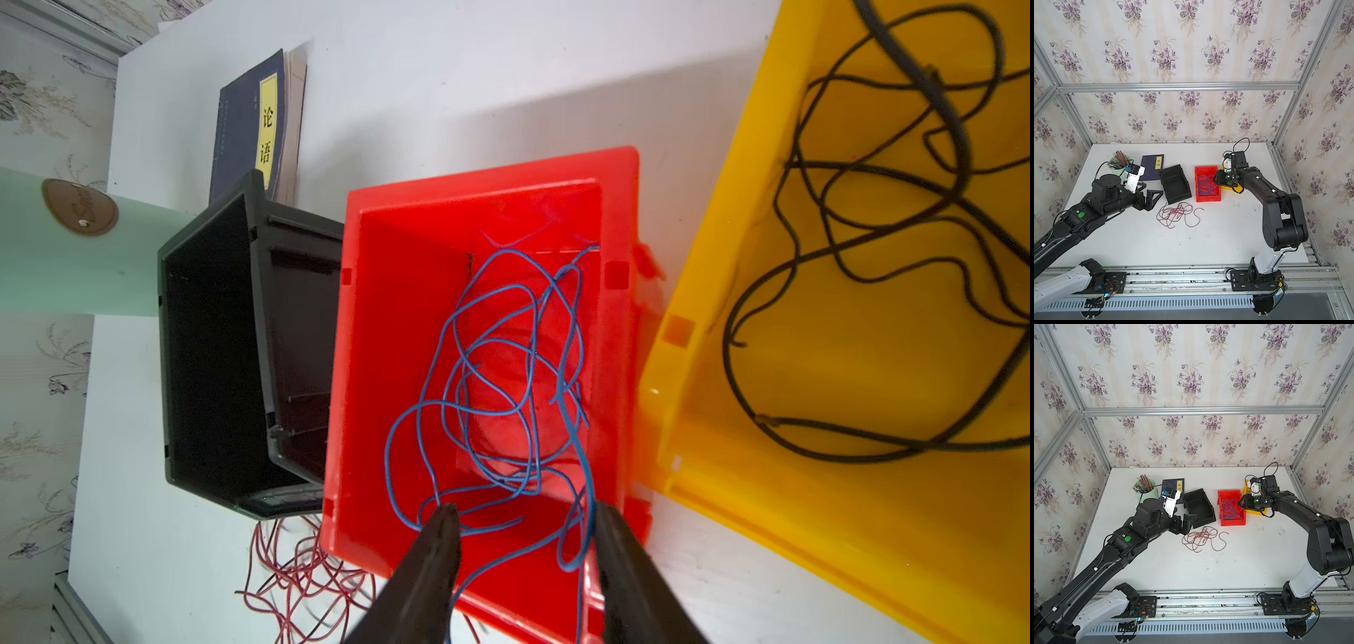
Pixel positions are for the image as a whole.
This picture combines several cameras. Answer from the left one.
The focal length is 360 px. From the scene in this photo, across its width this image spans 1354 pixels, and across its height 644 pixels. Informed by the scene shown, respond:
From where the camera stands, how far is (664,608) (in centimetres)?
6.3

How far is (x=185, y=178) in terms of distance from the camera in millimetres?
402

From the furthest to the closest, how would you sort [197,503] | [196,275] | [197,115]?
[197,115]
[197,503]
[196,275]

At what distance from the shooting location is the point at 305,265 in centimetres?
20.6

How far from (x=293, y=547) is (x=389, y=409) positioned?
207 mm

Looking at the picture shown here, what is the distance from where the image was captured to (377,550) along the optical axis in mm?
163

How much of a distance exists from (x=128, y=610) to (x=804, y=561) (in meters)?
0.67

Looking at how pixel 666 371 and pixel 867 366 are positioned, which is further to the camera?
pixel 867 366

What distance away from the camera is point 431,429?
0.19 metres

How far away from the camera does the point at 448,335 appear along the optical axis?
20.2cm

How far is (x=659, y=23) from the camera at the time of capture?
0.18 meters

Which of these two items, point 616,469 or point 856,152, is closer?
point 616,469

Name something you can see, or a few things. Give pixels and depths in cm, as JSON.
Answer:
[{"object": "red bin", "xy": [386, 312], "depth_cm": 16.7}]

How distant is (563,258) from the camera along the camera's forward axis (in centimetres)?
18.4

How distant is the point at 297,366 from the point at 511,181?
0.472 feet

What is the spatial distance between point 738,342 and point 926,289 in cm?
6.0

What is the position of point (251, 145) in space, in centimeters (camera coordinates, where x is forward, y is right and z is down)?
(32.2, -23.8, -14.5)

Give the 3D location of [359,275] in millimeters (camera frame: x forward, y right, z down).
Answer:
(153, -67, -17)
